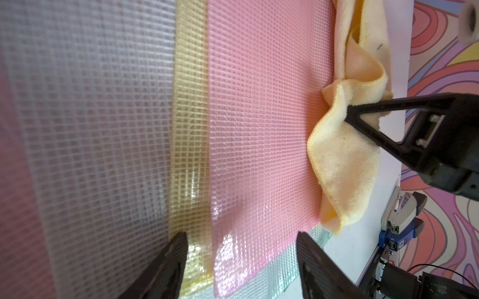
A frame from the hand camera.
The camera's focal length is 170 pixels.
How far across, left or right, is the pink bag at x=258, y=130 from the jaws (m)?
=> 0.013m right
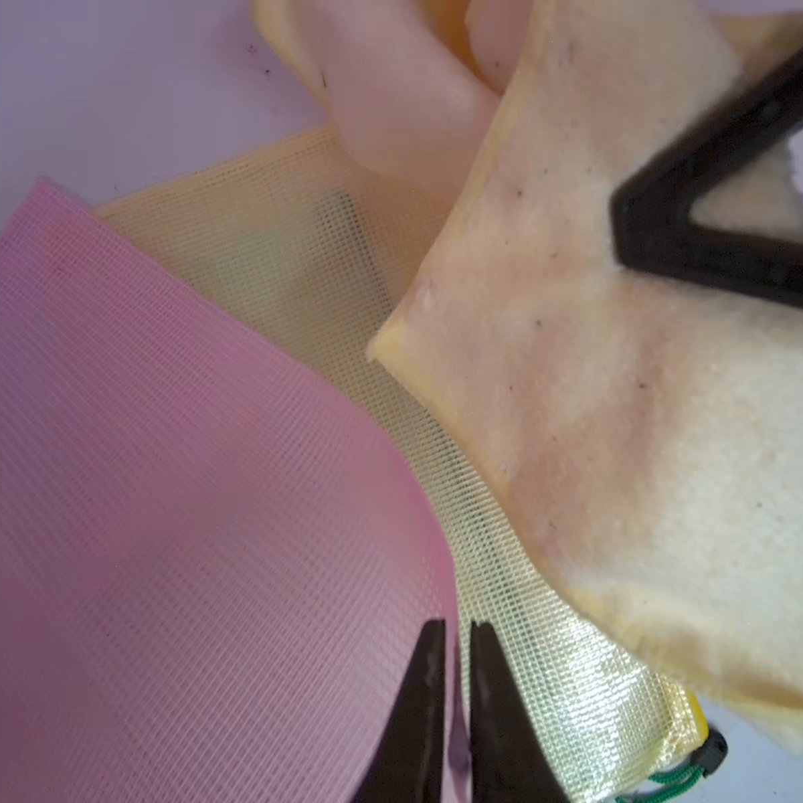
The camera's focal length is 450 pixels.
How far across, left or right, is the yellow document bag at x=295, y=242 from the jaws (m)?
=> 0.081m left
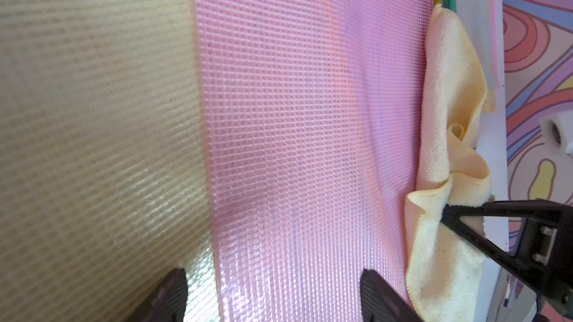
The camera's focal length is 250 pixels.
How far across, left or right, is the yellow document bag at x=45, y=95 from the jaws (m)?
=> 0.064m left
